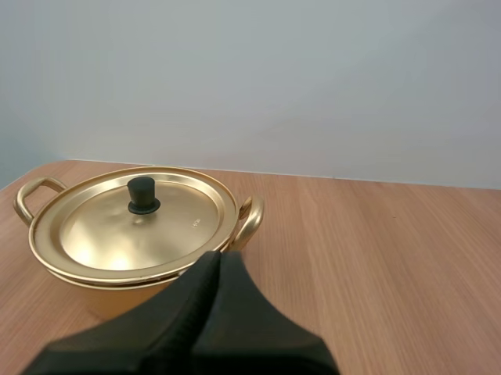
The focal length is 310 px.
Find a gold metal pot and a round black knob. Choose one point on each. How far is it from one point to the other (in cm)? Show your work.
Gold metal pot: pixel (117, 234), depth ~ 22.1 cm
Round black knob: pixel (143, 203), depth ~ 24.4 cm
Offset across the image ~ 2.4 cm
Depth offset = 24.4 - 22.1 = 2.3 cm
Distance = sqrt(offset across the image**2 + depth offset**2) = sqrt(2.4**2 + 2.3**2) = 3.3 cm
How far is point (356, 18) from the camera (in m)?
0.38
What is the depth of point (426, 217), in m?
0.42
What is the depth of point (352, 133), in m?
0.47
